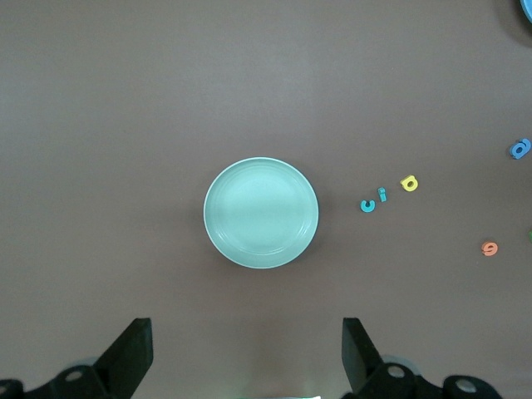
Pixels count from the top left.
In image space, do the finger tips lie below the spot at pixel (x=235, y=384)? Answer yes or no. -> No
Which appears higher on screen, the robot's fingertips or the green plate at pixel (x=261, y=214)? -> The green plate at pixel (x=261, y=214)
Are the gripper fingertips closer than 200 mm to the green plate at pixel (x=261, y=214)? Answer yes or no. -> No
